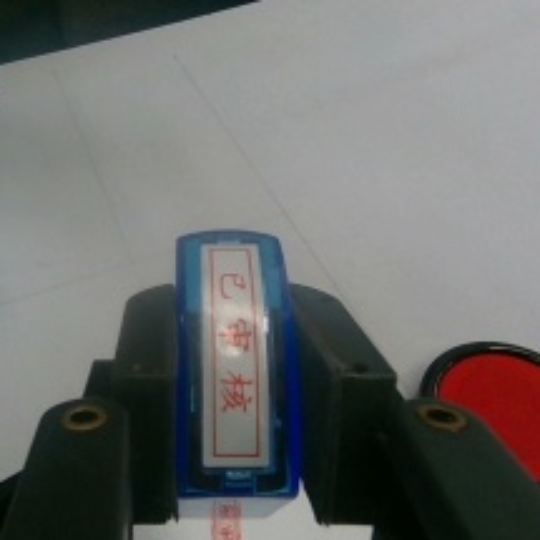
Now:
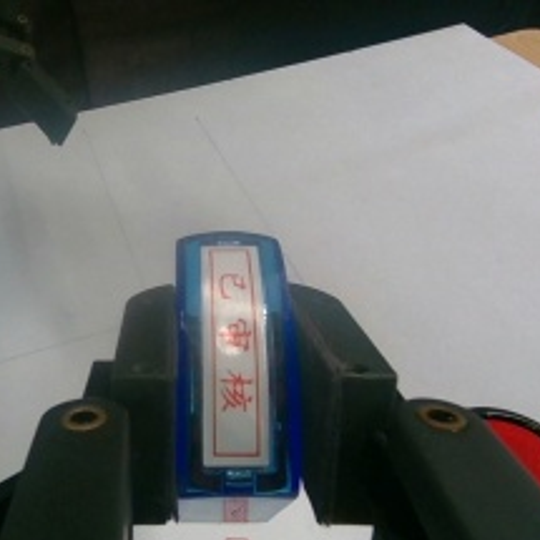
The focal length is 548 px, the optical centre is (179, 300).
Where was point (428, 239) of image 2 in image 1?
[422, 172]
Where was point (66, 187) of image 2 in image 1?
[37, 131]
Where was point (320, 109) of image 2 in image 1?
[305, 42]
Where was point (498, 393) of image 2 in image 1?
[499, 327]
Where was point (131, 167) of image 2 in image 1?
[106, 108]
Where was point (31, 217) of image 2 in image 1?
[0, 164]
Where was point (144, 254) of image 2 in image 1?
[121, 198]
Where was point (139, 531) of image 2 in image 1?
hidden
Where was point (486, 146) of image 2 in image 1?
[482, 75]
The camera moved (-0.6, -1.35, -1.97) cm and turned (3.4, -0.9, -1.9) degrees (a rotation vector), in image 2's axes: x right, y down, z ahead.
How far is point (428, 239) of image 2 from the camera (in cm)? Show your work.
Match in image 1: (422, 172)
Lens distortion: small
With the camera's turn undone = (422, 172) rotated by (-3.4, 0.9, 1.9) degrees = (433, 213)
Shift in y = 213 − 239 = -26 px
Pixels from centre = 213 − 300 = -87 px
Depth = (focal length × move down − pixels from centre × move ahead) ÷ shift = (548 × (-1.35) − (-87) × (-1.97)) ÷ (-26) = (-739.8 − 171.39) ÷ (-26) = -911.19 ÷ (-26) = 35.0 cm
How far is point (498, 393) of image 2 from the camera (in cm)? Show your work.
Match in image 1: (499, 327)
Lens distortion: small
With the camera's turn undone = (499, 327) rotated by (-3.4, 0.9, 1.9) degrees = (511, 371)
Shift in y = 371 − 393 = -22 px
Pixels from centre = 371 − 300 = 71 px
Depth = (focal length × move down − pixels from centre × move ahead) ÷ shift = (548 × (-1.35) − 71 × (-1.97)) ÷ (-22) = (-739.8 − (-139.87)) ÷ (-22) = -599.93 ÷ (-22) = 27.3 cm
